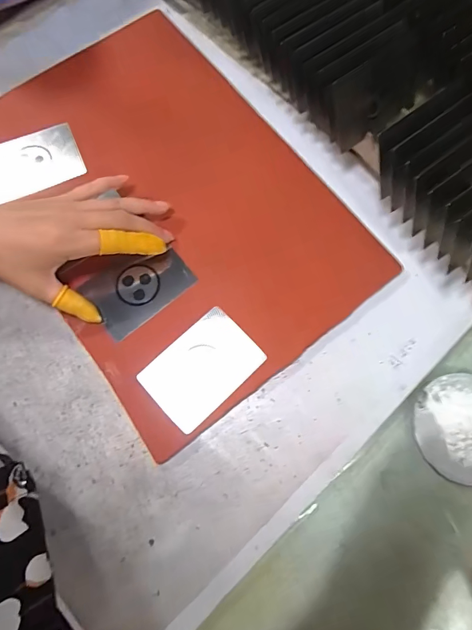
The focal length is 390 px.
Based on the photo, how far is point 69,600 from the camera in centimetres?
28.7

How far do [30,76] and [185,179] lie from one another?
0.718 ft

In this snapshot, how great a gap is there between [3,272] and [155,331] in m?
0.121

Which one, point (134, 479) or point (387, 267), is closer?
point (134, 479)

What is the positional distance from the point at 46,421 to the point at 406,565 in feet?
0.991

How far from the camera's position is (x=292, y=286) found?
351 mm

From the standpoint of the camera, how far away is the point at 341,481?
0.306 metres

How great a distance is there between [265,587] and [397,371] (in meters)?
0.196

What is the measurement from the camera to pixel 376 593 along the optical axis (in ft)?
0.951

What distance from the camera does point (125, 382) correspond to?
1.051ft

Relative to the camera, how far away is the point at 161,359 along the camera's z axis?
1.063 ft

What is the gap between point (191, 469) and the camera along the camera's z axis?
0.310 meters

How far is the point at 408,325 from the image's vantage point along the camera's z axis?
33.4 cm

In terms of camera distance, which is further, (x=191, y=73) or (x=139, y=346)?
(x=191, y=73)

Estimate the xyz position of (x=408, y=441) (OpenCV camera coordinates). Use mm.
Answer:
(140, 102, 310)

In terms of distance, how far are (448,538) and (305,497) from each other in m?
0.113

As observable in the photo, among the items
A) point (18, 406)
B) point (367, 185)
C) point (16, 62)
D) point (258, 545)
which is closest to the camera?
point (258, 545)

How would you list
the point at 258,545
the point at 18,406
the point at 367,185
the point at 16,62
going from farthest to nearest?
the point at 16,62 > the point at 367,185 > the point at 18,406 > the point at 258,545

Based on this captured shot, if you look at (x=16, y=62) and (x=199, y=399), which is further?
(x=16, y=62)

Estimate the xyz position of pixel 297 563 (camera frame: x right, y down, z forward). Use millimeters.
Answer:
(48, 187, 296)

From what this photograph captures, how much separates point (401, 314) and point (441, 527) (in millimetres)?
170

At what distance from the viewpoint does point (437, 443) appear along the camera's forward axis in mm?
307

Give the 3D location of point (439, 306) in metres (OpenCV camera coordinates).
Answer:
(0.182, -0.008, 0.338)
